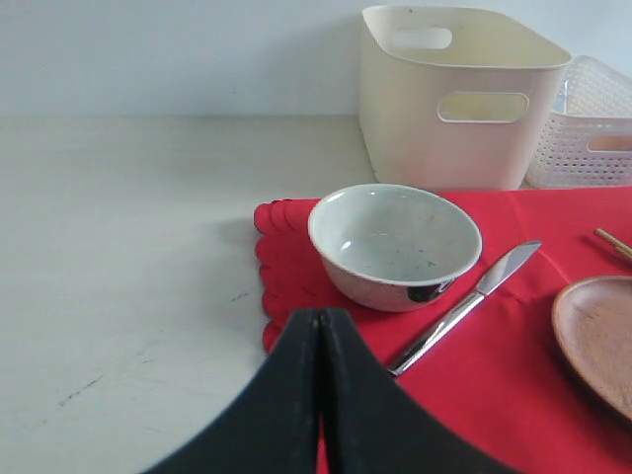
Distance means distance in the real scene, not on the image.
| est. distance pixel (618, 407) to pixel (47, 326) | 36 cm |
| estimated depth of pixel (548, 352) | 33 cm |
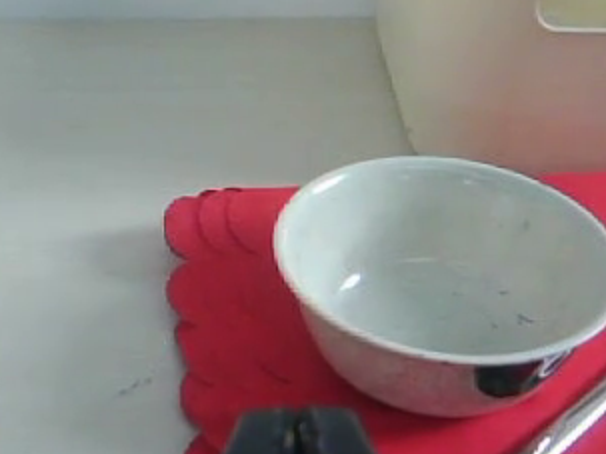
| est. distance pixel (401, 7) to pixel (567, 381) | 24 cm |
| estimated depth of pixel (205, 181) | 49 cm |
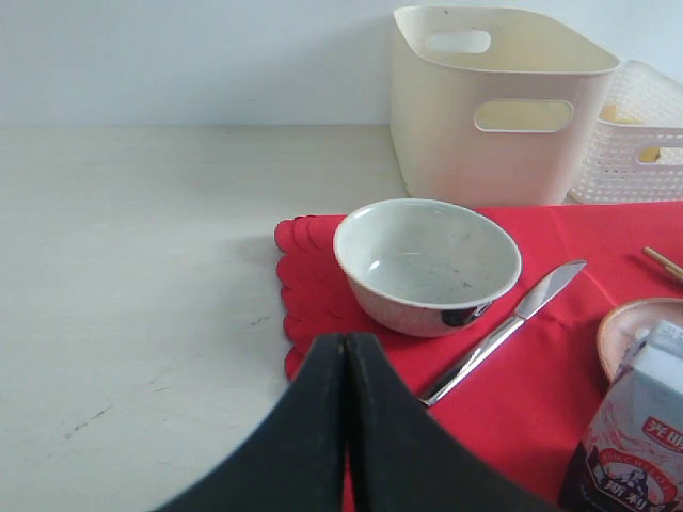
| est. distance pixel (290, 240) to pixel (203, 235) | 8 cm |
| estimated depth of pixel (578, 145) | 45 cm |
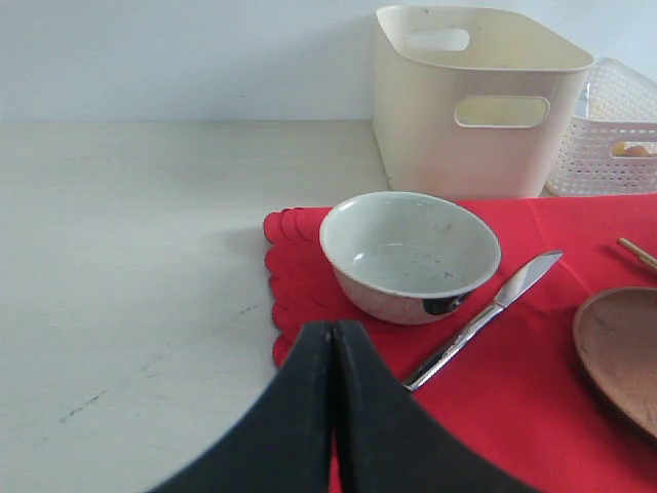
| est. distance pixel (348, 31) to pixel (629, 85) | 33 cm |
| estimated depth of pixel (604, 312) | 35 cm |
